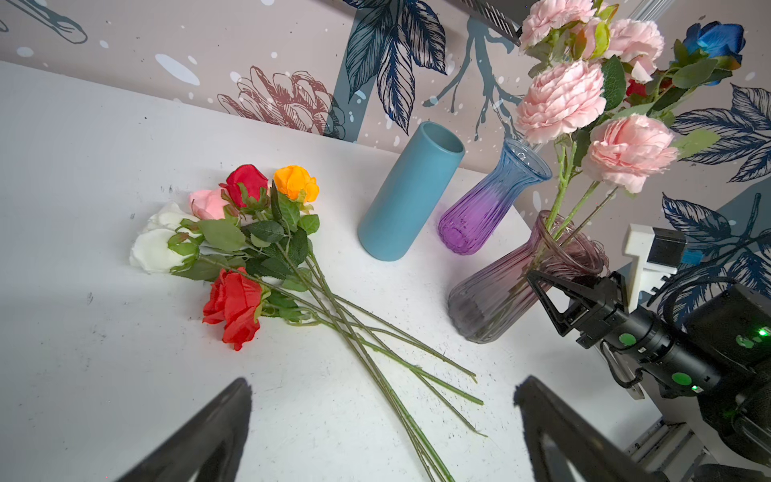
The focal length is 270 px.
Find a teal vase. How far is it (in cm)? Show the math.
Location: (419, 178)
Opposite edges: (373, 256), (447, 129)
Apparent span = sqrt((447 - 373)**2 + (256 - 129)**2) = 147 px
Actual span ~ 22.1 cm
Distance from the camera = focal length * actual span / apparent span = 270 * 22.1 / 147 = 40.6 cm
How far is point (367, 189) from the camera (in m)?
0.591
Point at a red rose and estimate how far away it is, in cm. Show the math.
Location: (234, 298)
Opposite edges: (210, 298), (258, 323)
Apparent span = sqrt((258 - 210)**2 + (323 - 298)**2) = 54 px
Actual span ~ 5.5 cm
Distance from the camera = focal length * actual span / apparent span = 270 * 5.5 / 54 = 27.5 cm
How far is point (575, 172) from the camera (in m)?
0.341
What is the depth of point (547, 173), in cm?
46.4
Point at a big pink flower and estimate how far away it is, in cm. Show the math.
Location: (563, 103)
Opposite edges: (548, 70), (571, 132)
Apparent span = sqrt((571 - 548)**2 + (132 - 70)**2) = 66 px
Actual span ~ 5.6 cm
Distance from the camera = focal length * actual span / apparent span = 270 * 5.6 / 66 = 22.9 cm
